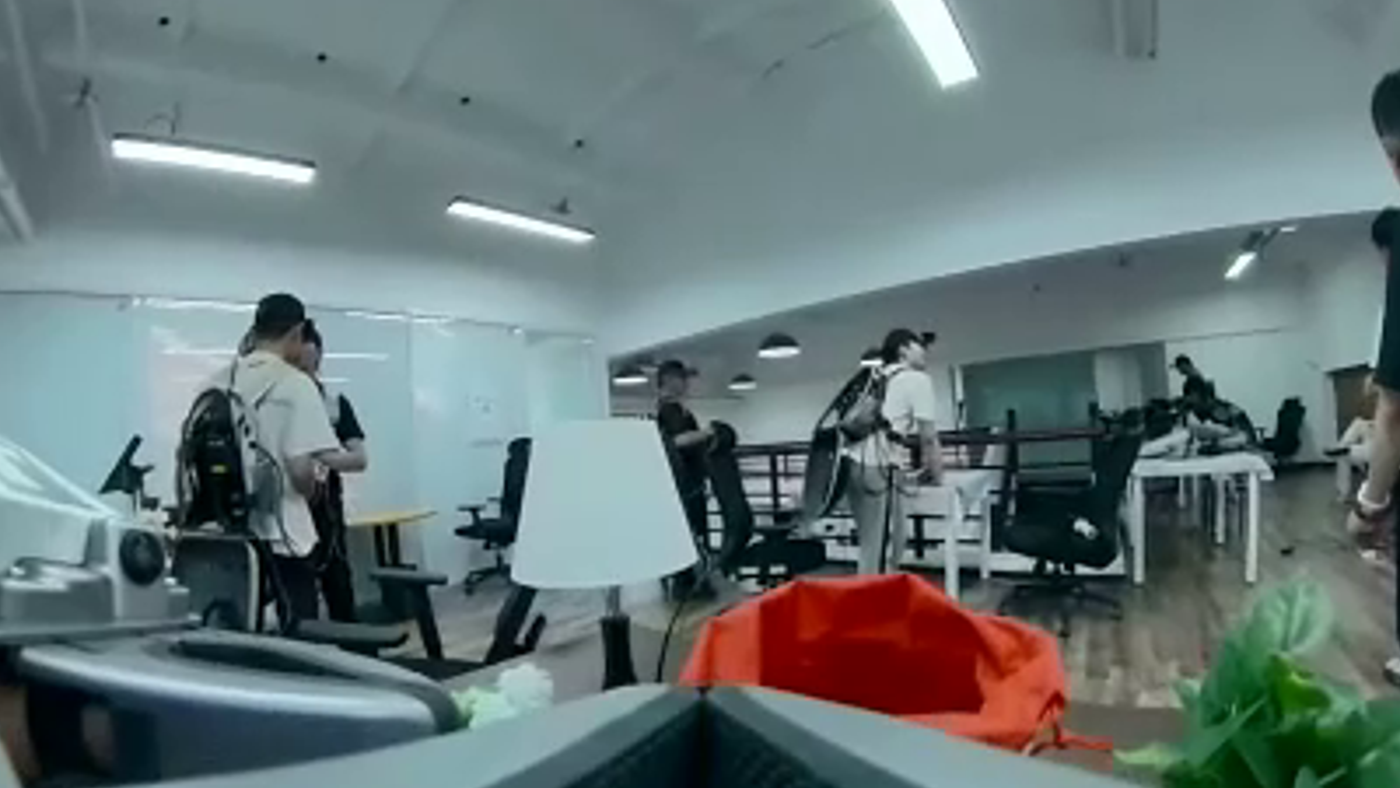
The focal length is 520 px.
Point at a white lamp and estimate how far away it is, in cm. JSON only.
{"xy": [596, 509], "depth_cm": 54.4}
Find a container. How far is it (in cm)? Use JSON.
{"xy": [880, 646], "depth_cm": 32.5}
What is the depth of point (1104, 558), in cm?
235.1
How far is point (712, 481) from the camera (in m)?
2.970
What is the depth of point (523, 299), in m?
5.141
